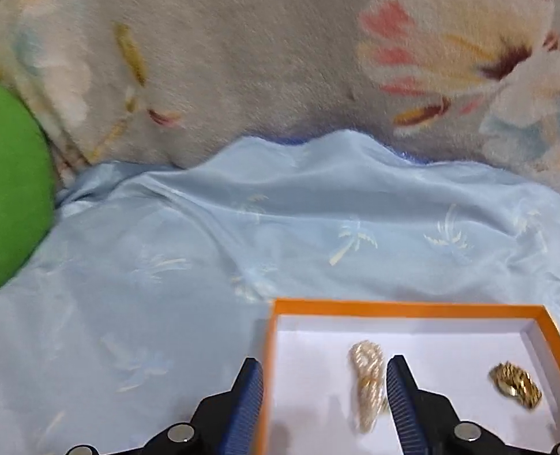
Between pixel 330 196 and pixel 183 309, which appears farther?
pixel 330 196

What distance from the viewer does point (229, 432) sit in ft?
0.24

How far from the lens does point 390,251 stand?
0.932 ft

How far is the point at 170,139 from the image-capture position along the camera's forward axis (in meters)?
0.37

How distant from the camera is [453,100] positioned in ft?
0.98

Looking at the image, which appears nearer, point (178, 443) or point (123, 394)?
point (178, 443)

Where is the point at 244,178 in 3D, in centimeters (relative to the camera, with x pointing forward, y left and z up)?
(32.1, 3.2, 4.5)

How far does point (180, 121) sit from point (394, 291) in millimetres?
268

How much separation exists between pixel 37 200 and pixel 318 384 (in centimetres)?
35.5

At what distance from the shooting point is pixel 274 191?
313 mm

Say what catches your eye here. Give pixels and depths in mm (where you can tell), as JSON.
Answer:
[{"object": "orange box", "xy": [556, 343], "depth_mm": 187}, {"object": "grey flowered blanket", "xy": [323, 42], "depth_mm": 287}, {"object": "pearl bracelet", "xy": [366, 384]}, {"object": "gold watch", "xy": [514, 384], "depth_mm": 181}]

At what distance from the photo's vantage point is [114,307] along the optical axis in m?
0.24

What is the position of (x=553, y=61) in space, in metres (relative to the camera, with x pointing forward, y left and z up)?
(0.238, -0.251, 0.173)

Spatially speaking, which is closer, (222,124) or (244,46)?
(244,46)

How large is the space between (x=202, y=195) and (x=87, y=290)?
0.14 meters

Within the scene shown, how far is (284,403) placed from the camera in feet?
0.63

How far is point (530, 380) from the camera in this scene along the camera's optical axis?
7.03 inches
